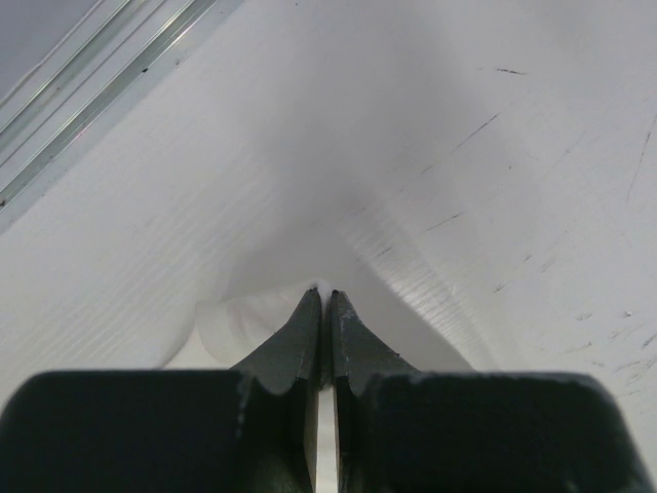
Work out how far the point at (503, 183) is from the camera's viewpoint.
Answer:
About 0.195 meters.
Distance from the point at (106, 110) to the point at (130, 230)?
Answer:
About 0.062 meters.
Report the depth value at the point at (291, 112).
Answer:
About 0.192 meters.
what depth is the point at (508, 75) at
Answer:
About 0.184 meters.
